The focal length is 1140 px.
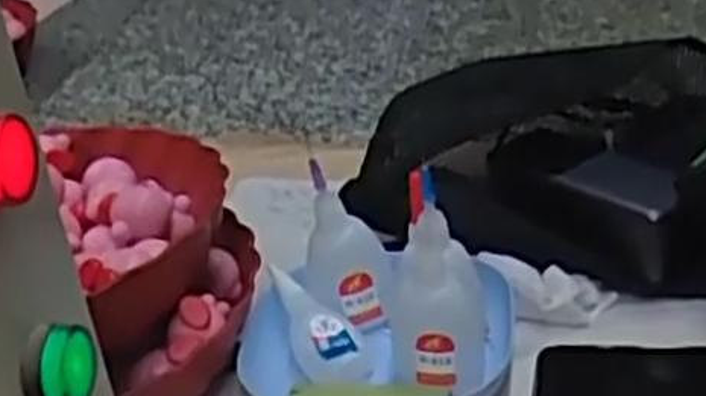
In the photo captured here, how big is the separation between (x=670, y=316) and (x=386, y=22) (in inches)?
21.79

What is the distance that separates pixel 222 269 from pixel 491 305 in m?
0.147

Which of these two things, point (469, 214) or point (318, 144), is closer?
point (469, 214)

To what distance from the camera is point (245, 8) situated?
3.877ft

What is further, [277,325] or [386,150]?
[386,150]

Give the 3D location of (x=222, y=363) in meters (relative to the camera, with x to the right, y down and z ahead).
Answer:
(-0.065, 0.083, 0.573)

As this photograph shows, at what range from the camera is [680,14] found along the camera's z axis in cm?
99.0

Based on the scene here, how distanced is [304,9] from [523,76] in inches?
17.81

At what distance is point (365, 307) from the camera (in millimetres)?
618

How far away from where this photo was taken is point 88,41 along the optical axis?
1150 millimetres

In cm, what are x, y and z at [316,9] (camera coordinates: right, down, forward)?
(-3.6, -18.7, 114.3)

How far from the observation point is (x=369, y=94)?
0.928m

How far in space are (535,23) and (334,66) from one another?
189 mm

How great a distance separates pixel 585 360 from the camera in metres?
0.563

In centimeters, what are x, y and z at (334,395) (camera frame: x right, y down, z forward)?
(-0.9, 9.7, 56.0)

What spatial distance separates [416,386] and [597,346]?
0.314ft

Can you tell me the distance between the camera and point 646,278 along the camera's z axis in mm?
614

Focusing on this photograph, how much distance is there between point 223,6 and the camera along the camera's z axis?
1.190 meters

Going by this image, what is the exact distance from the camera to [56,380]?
382mm

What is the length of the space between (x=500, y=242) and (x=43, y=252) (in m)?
0.305

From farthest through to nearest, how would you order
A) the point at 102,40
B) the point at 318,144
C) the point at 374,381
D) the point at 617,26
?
the point at 102,40
the point at 617,26
the point at 318,144
the point at 374,381

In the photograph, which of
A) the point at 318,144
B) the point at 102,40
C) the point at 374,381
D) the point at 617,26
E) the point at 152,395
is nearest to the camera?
the point at 152,395

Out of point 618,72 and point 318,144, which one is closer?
point 618,72
